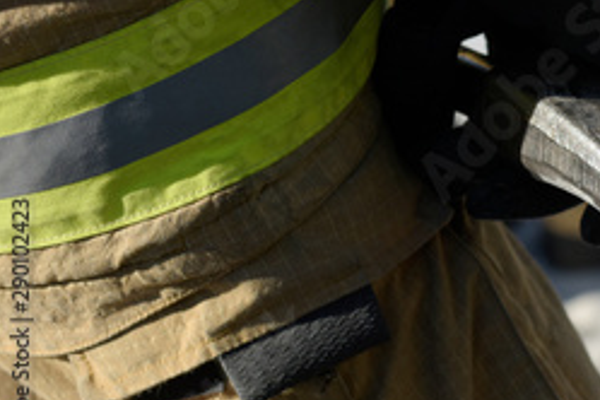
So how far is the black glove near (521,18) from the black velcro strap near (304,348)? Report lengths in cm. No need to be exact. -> ~17 cm
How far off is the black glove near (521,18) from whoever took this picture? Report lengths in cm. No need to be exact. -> ~97 cm
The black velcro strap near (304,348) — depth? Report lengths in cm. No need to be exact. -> ~94 cm
